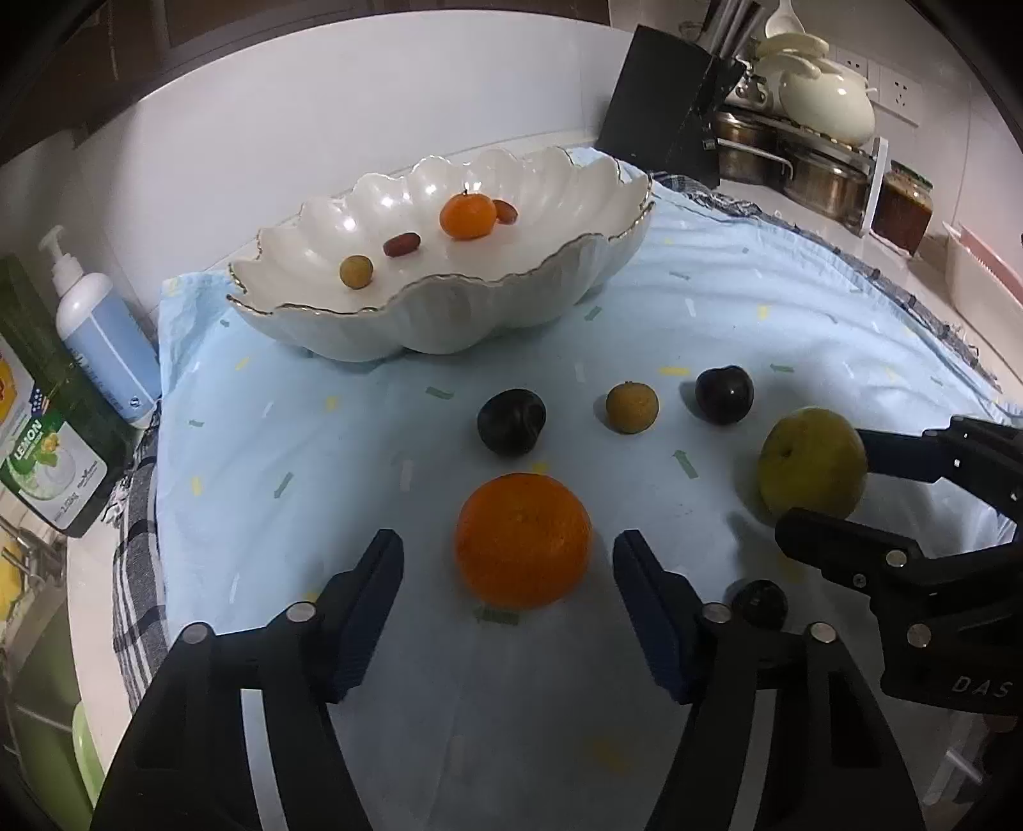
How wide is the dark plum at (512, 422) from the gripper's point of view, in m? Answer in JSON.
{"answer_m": 0.030}

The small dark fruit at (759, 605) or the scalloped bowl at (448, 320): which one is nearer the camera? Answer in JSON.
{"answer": "small dark fruit"}

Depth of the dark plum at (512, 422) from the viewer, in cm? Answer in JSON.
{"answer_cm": 15.5}

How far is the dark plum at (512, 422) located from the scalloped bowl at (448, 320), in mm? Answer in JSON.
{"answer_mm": 49}

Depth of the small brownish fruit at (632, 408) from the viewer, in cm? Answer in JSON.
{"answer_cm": 15.8}

